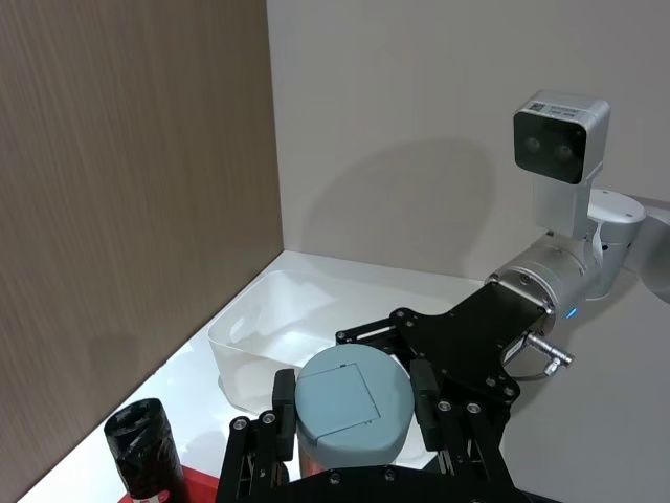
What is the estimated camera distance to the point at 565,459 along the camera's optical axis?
3.233 feet

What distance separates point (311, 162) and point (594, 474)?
988 mm

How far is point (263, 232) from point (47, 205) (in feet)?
1.550

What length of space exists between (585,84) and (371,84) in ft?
1.164

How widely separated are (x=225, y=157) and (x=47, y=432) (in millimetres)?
466

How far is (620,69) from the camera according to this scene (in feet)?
2.084

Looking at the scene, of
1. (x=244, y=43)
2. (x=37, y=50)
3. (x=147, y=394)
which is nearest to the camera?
(x=37, y=50)

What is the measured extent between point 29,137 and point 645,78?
828 millimetres

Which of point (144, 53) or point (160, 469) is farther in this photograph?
point (144, 53)

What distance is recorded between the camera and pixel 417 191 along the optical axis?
0.821 metres

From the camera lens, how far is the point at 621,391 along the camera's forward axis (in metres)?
0.864

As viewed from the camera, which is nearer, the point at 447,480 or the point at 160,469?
the point at 447,480

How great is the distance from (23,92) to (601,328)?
98.8 cm

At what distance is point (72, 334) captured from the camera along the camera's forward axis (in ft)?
1.590

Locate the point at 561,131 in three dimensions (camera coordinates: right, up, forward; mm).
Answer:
(119, 60, 216)

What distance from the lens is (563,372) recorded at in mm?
889

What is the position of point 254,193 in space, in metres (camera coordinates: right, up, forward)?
(-0.163, 0.105, 0.826)

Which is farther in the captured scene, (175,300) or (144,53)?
(175,300)

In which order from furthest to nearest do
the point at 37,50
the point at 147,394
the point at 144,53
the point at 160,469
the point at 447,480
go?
the point at 147,394, the point at 144,53, the point at 37,50, the point at 160,469, the point at 447,480

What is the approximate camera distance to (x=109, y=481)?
471 millimetres

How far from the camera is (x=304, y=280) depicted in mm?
654

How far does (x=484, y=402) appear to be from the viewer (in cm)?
22.0

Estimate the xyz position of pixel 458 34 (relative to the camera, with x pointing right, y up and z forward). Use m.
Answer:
(0.202, 0.353, 0.682)
